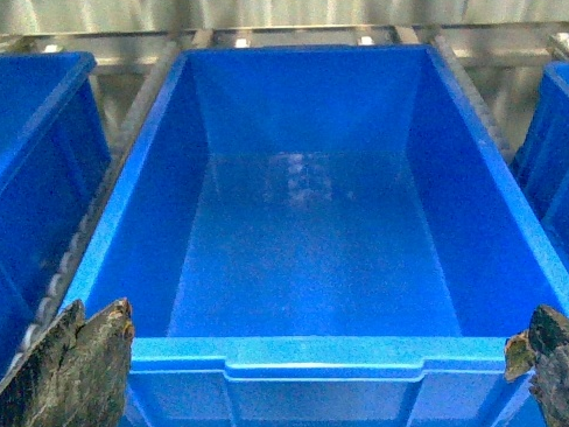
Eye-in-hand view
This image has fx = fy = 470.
* **planar TCP move to the box at <303, 352>:** left 0.0 inches, then down 6.2 inches
